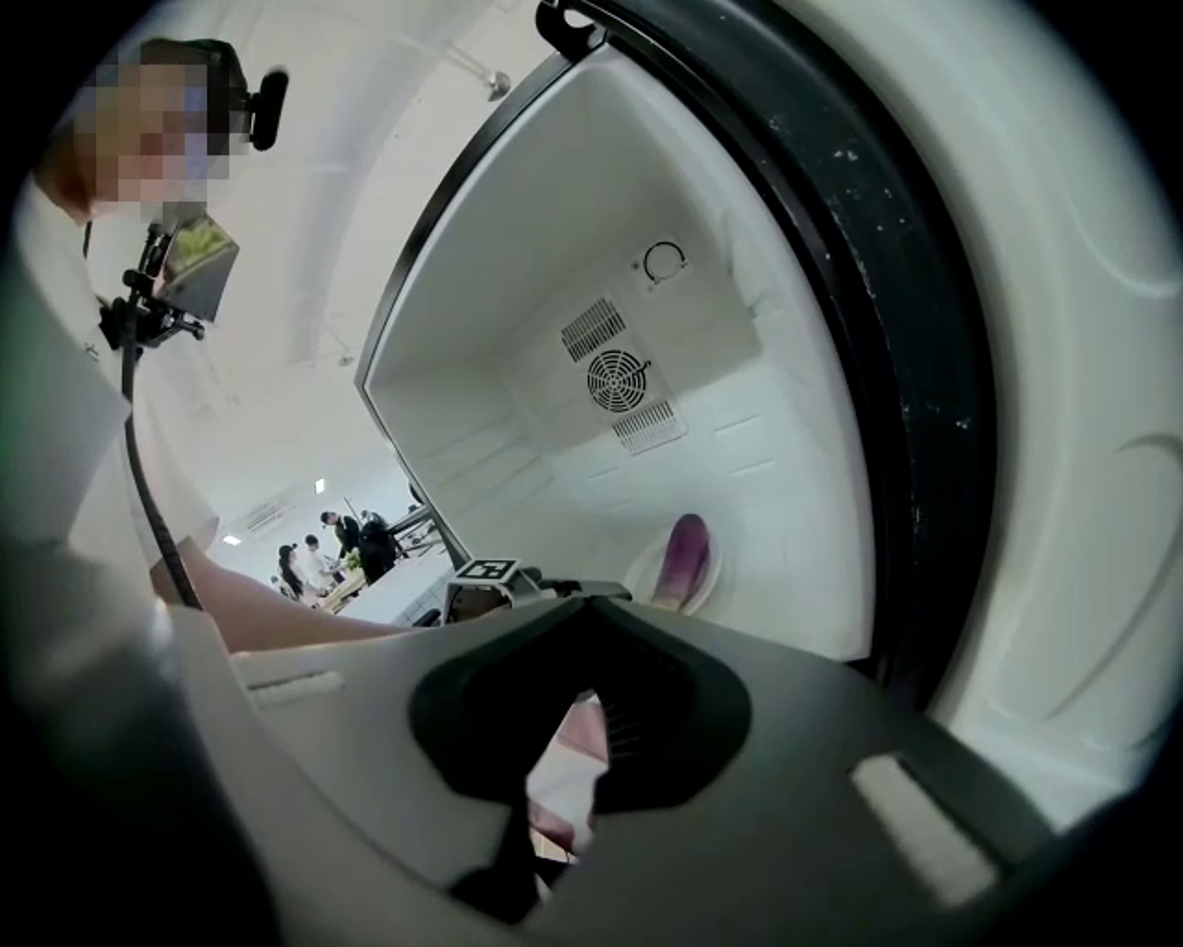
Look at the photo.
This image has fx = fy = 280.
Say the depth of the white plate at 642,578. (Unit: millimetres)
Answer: approximately 387 mm
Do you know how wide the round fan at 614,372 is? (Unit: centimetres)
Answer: approximately 8.1 cm
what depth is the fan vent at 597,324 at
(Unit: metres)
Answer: approximately 0.345 m
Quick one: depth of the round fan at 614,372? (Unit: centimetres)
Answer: approximately 36.5 cm
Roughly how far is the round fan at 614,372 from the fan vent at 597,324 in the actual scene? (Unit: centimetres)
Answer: approximately 6.8 cm
